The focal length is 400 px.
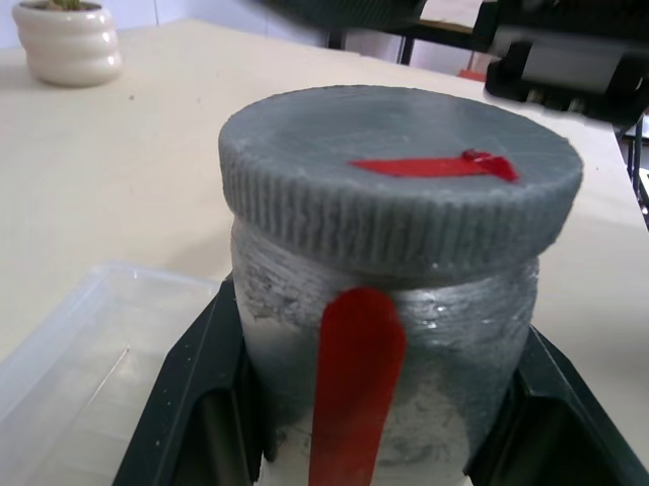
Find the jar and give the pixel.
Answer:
(426, 349)

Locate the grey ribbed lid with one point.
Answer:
(395, 191)

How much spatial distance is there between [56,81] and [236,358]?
23.14 inches

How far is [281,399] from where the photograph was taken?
0.200 ft

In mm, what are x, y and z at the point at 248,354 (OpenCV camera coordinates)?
(-12, 17, 63)

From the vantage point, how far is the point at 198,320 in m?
0.07

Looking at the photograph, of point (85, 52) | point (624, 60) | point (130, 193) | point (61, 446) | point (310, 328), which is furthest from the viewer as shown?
point (85, 52)

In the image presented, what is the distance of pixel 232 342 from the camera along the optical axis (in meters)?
0.06

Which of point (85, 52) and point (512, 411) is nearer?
point (512, 411)

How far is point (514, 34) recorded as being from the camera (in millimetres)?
94

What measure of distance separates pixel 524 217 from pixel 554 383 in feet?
0.09

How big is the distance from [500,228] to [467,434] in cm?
3.3

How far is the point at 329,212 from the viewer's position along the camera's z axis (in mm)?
52

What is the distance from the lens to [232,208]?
2.26 inches

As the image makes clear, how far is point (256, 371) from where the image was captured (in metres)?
0.06

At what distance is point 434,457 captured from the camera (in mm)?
61

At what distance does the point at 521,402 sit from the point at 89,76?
1.932ft

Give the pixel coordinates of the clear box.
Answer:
(82, 366)

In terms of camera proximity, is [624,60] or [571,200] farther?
[624,60]

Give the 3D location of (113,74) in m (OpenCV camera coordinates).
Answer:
(-0.269, -0.216, 0.508)
